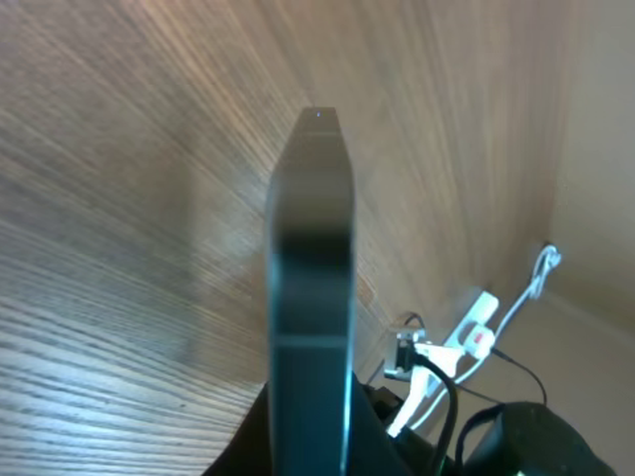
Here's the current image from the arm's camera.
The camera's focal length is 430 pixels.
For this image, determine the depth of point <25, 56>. 0.145 m.
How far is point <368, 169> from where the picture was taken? 0.321 m.
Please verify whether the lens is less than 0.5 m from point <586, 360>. No.
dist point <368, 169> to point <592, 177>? 0.517 m.
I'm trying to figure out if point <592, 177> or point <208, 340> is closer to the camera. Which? Point <208, 340>.
